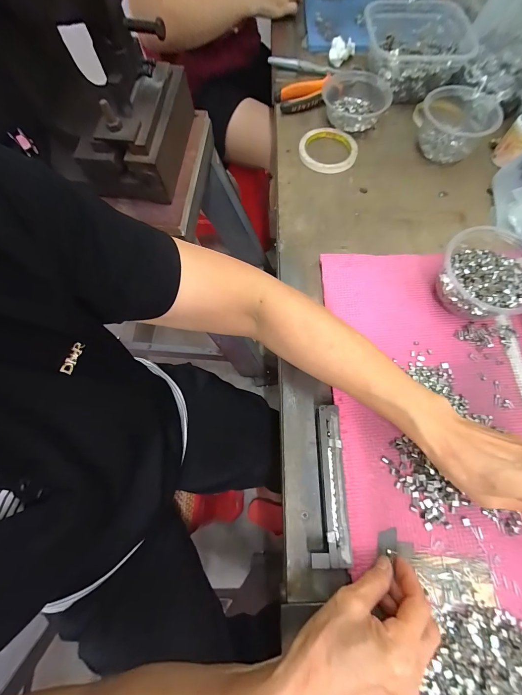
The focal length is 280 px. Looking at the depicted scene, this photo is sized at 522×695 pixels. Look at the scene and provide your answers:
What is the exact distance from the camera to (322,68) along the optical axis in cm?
54.3

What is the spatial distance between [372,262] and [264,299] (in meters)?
0.20

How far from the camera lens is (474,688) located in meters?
0.23

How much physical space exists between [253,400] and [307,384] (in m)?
0.25

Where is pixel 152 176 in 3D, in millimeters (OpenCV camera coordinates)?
(-167, -267, 453)

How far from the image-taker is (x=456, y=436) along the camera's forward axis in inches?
9.37

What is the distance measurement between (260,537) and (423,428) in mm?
870

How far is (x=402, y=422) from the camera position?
25.3 centimetres

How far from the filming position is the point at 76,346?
224mm

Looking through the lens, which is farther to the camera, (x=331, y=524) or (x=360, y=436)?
(x=360, y=436)

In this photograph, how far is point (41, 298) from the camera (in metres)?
0.18

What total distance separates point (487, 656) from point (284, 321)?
34.1 centimetres

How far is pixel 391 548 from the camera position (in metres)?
0.28

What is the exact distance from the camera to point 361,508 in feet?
0.95

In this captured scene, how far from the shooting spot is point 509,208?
0.41m

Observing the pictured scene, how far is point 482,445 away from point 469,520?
0.351 feet

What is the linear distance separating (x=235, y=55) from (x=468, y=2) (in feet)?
1.62

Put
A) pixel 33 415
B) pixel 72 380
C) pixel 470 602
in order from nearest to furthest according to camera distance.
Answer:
pixel 33 415 → pixel 72 380 → pixel 470 602

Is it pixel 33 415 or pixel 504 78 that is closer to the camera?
pixel 33 415

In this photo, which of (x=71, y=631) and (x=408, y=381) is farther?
(x=71, y=631)

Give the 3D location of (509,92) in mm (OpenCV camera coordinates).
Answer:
(423, -432, 464)

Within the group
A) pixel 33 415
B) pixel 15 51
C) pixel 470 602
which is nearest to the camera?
pixel 33 415

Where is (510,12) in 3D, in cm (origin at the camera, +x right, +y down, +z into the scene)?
(41.3, -55.1, 45.2)
